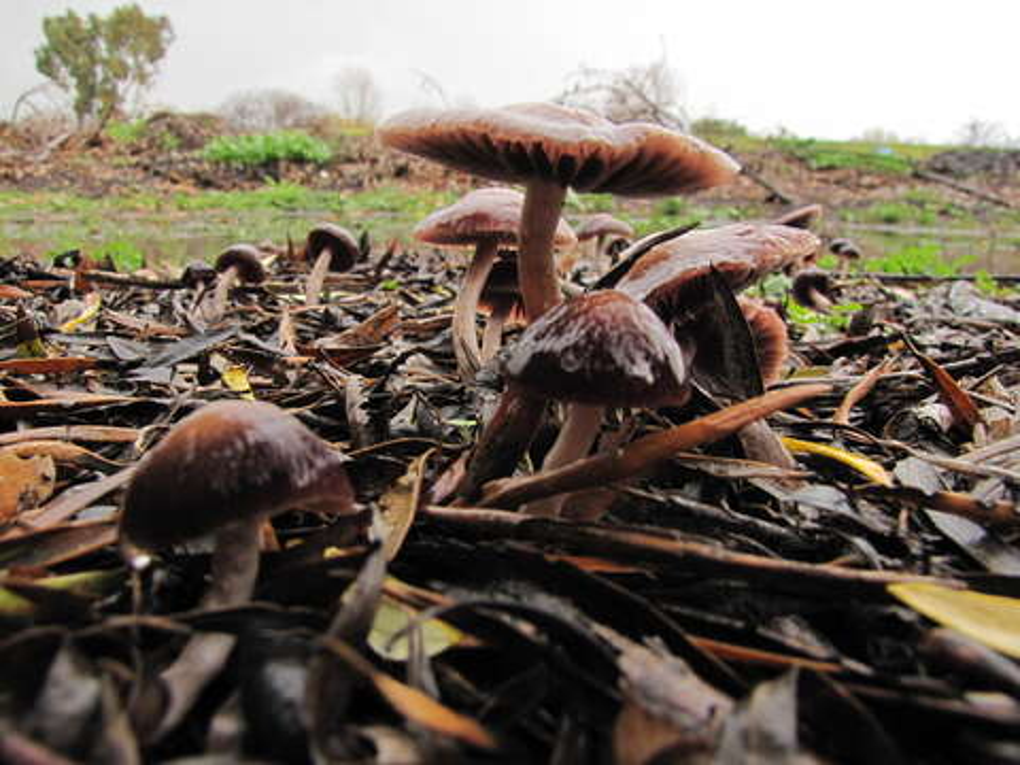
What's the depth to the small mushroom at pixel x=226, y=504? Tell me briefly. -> I'd say 4.9in.
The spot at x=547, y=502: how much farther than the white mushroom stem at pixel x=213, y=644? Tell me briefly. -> Just about 1.3in.
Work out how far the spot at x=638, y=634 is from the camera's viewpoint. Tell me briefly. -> Its depth is about 5.3in.
